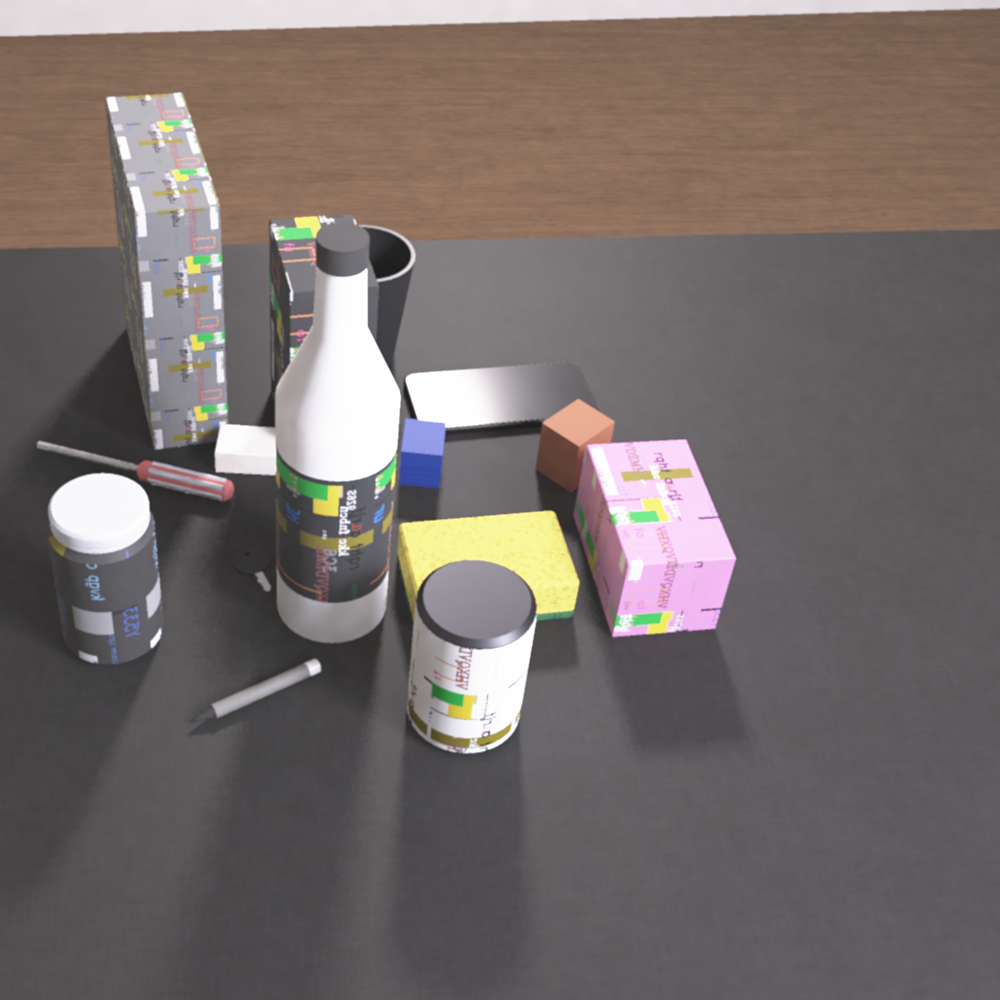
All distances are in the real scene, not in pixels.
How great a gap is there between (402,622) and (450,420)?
0.699ft

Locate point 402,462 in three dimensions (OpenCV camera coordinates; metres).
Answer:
(-0.073, -0.028, 1.107)

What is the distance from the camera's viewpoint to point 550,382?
3.997 feet

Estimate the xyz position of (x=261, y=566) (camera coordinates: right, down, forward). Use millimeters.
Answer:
(-169, 47, 1041)

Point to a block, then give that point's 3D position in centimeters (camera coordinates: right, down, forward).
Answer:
(246, 450), at (-19.0, -3.7, 110.3)

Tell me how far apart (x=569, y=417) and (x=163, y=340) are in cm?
30.8

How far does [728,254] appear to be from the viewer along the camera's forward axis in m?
1.402

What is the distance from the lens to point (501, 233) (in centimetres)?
294.6

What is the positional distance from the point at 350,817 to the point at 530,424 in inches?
15.65

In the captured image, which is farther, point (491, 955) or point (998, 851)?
point (998, 851)

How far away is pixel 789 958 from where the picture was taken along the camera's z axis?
859 millimetres

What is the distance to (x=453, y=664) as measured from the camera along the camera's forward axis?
0.882 metres

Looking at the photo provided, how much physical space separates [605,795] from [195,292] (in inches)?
17.69

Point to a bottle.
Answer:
(335,456)

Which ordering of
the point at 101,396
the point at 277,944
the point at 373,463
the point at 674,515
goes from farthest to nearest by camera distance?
the point at 101,396
the point at 674,515
the point at 373,463
the point at 277,944

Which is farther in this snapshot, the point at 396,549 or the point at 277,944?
the point at 396,549

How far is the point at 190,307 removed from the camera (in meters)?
1.044

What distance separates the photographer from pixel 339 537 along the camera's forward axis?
932 mm

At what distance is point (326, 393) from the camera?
865mm
